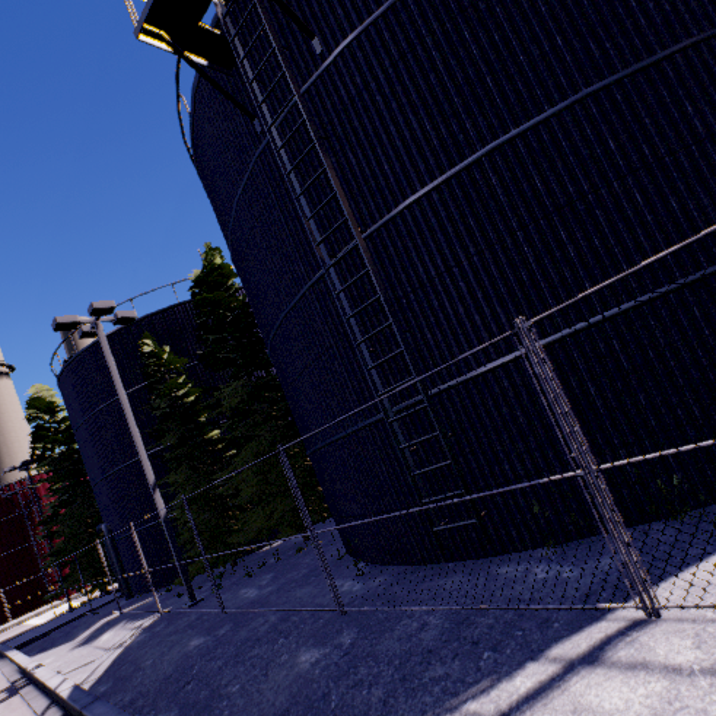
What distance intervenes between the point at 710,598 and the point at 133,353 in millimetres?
23605

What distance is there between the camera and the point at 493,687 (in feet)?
14.4

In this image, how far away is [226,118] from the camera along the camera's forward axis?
11104mm

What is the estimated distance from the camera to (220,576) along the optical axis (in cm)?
1731

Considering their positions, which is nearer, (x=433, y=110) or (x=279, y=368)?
(x=433, y=110)

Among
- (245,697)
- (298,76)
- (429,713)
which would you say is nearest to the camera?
(429,713)

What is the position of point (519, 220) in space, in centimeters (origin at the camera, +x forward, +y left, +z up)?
(711, -249, 208)

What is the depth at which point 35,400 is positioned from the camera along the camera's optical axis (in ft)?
106

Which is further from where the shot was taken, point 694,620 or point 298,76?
point 298,76

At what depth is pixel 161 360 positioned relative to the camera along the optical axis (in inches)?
811

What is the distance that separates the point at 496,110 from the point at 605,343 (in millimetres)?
3953

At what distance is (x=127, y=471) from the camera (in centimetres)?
2282

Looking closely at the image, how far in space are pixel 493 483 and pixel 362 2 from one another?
8.48m

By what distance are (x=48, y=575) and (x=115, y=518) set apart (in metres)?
30.5

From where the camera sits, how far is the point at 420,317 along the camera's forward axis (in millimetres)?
8062

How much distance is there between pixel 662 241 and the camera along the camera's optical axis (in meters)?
6.39

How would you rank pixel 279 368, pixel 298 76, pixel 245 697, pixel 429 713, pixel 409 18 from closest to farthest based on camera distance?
pixel 429 713 < pixel 245 697 < pixel 409 18 < pixel 298 76 < pixel 279 368

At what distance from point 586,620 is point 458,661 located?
1.49 m

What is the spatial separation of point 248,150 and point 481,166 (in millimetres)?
5624

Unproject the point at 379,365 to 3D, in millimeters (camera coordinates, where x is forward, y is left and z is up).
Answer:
(8766, -433, -154)

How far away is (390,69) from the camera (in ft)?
26.5

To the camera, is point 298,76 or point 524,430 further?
point 298,76

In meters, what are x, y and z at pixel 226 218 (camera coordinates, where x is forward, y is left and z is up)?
(12.77, 3.44, 3.68)
